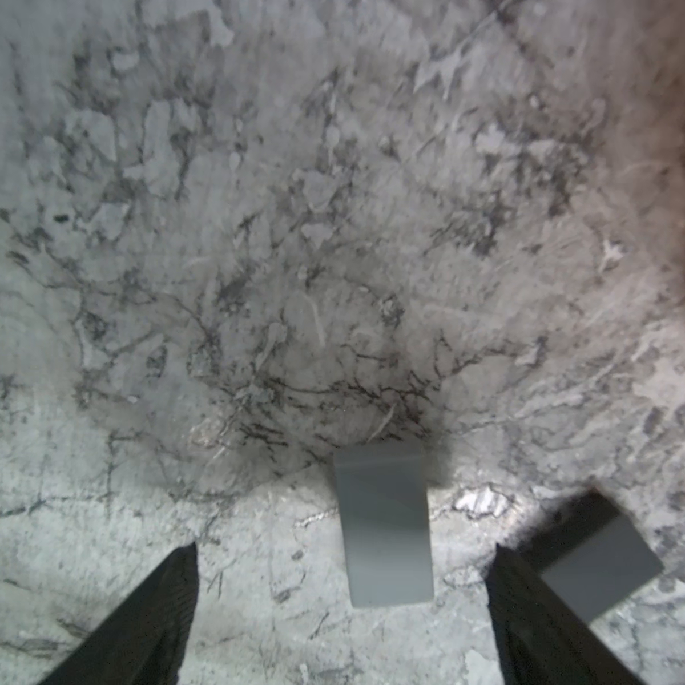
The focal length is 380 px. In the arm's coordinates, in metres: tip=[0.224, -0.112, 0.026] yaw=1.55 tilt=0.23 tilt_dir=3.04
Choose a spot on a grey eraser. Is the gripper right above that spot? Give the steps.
Grey eraser: at (383, 526)
Going straight down, the gripper lands at: (334, 541)
Gap right in the picture ≈ 0.014 m
Gap up in the picture ≈ 0.004 m
Picture right, in the arm's axes = (cos(yaw), sin(yaw)) = (cos(1.55), sin(1.55)) = (0.021, 1.000)
Picture up, in the arm's axes = (-sin(yaw), cos(yaw)) = (-1.000, 0.021)
Move = gap right * picture right + gap up * picture up = 0.014 * (0.021, 1.000) + 0.004 * (-1.000, 0.021) = (-0.004, 0.014) m
New position = tip + move = (0.224, -0.112) + (-0.004, 0.014) = (0.220, -0.098) m
Length of the move = sqrt((-0.004)^2 + 0.014^2) = 0.015 m
Lined up (within 0.02 m)? 0.015 < 0.02, so yes
